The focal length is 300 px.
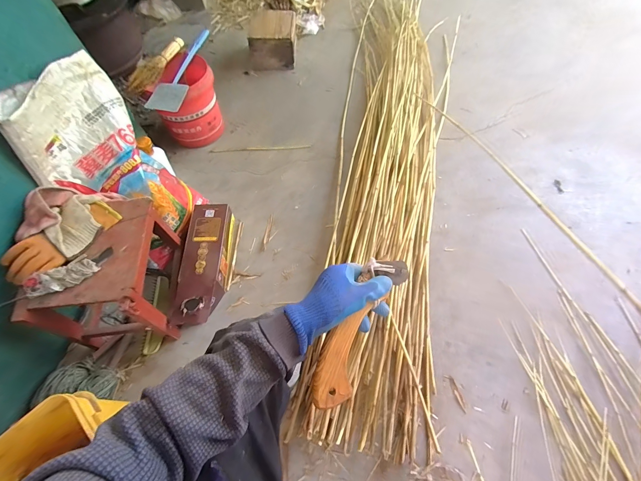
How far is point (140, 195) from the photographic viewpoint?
2.787 ft

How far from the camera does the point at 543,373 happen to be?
32.43 inches

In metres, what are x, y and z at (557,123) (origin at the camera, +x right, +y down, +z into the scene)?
(1.025, -0.508, 1.285)

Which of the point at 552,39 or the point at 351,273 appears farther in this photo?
the point at 552,39

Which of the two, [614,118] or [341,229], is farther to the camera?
[614,118]

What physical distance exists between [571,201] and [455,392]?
32.97 inches

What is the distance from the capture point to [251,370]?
0.344 meters

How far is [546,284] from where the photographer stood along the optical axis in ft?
3.115

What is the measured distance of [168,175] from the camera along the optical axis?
94.5 cm

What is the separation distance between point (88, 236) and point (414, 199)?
95.0 cm

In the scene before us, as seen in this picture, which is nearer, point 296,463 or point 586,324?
point 296,463

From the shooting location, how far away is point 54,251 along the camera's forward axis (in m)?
0.666

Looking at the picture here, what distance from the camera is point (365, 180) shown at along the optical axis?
109.4cm

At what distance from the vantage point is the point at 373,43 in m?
1.590

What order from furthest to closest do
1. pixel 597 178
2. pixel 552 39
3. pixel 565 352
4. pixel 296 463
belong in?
pixel 552 39 → pixel 597 178 → pixel 565 352 → pixel 296 463

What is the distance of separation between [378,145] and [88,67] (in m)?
0.905

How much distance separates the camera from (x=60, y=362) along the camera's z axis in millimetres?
844

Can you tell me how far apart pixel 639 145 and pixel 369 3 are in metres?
1.523

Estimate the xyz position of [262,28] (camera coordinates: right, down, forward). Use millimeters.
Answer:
(-277, -1018, 1426)

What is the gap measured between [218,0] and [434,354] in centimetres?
226.8

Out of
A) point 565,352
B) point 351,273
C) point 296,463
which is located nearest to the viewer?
point 351,273

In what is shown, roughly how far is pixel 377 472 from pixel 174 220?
0.900m

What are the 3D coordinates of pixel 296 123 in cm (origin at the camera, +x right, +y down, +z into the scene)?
(-10.9, -53.9, 137.4)
